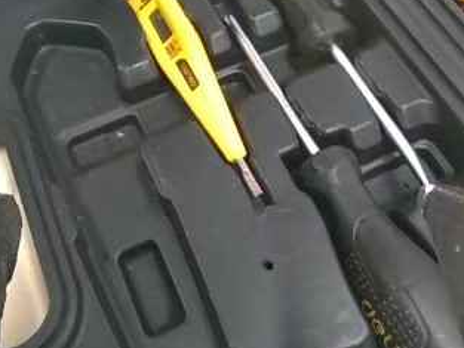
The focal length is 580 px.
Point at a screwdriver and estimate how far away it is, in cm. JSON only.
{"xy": [175, 45], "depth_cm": 21.7}
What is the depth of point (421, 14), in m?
0.215
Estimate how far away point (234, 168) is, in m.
0.198
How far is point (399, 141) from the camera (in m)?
0.196
